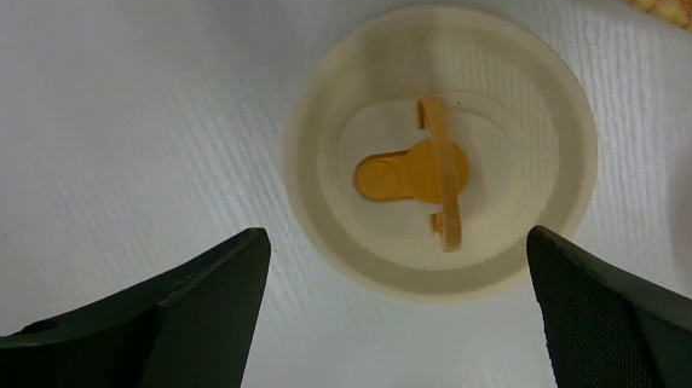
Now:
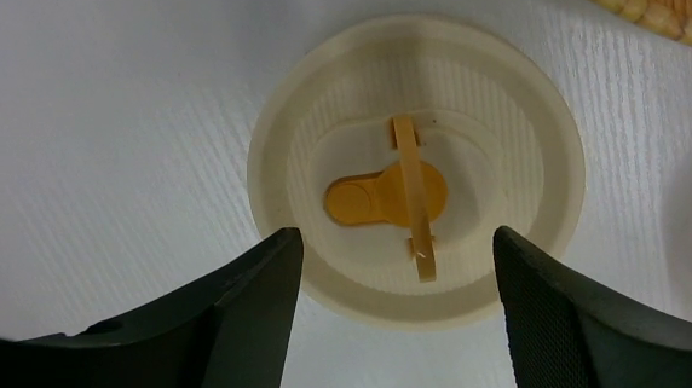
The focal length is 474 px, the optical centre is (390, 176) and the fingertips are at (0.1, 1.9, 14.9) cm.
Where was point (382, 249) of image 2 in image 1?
[407, 224]
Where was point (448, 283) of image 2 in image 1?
[469, 257]
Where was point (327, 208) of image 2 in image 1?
[356, 184]
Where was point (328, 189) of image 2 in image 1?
[358, 166]
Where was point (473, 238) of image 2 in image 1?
[493, 214]
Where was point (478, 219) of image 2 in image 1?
[497, 196]
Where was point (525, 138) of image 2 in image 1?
[542, 121]
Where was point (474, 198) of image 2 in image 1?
[494, 177]
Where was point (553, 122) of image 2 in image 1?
[569, 107]
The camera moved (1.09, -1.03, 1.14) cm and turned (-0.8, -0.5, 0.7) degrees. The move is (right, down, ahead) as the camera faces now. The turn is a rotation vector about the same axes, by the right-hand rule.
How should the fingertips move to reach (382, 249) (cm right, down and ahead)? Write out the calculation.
In image 1: (407, 224)
Lens distortion: small
With the camera's turn undone = (407, 224) rotated by (0.8, 0.5, -0.7) degrees = (412, 217)
Disparity in y = 217 - 249 = -32 px
Pixels from centre = 217 - 176 = 41 px
Depth = (focal length * move down - pixels from centre * move ahead) / disparity = (474 * (-1.03) - 41 * 1.14) / (-32) = (-488.22 - 46.74) / (-32) = -534.96 / (-32) = 16.7 cm
Right of the camera = (x - centre x) * depth / focal length = (382 - 390) * 16.7 / 474 = -0.3 cm
Down from the camera = (y - centre y) * depth / focal length = (249 - 176) * 16.7 / 474 = 2.6 cm
Offset = (right, down, depth) - fingertips = (-0.3, 2.6, 16.7) - (0.1, 1.9, 14.9) = (-0.4, 0.7, 1.8) cm
Would closing now pinch that exact spot? maybe
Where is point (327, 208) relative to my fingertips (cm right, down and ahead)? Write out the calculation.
In image 1: (356, 184)
Lens distortion: small
With the camera's turn undone = (356, 184) rotated by (0.8, 0.5, -0.7) degrees = (360, 178)
Disparity in x = 360 - 327 = 33 px
Pixels from centre = 360 - 390 = -30 px
Depth = (focal length * move right - pixels from centre * move ahead) / disparity = (474 * 1.09 - (-30) * 1.14) / 33 = (516.66 - (-34.2)) / 33 = 550.86 / 33 = 16.7 cm
Right of the camera = (x - centre x) * depth / focal length = (327 - 390) * 16.7 / 474 = -2.2 cm
Down from the camera = (y - centre y) * depth / focal length = (208 - 176) * 16.7 / 474 = 1.1 cm
Offset = (right, down, depth) - fingertips = (-2.2, 1.1, 16.7) - (0.1, 1.9, 14.9) = (-2.3, -0.8, 1.8) cm
Would closing now pinch that exact spot? no
